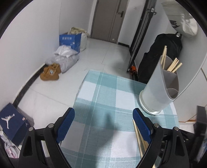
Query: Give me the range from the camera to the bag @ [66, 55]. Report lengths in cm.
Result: Roughly 89.3 centimetres.
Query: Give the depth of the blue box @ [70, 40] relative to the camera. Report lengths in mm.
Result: The blue box @ [70, 40] sits about 926 millimetres away.
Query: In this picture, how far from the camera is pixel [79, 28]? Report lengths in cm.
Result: I'd estimate 105.4 centimetres.
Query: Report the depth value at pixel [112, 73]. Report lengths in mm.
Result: I'd say 1046 millimetres.
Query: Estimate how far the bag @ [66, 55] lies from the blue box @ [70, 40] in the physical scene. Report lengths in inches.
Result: I'd say 10.2 inches.
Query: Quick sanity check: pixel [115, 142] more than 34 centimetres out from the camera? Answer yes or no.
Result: No.
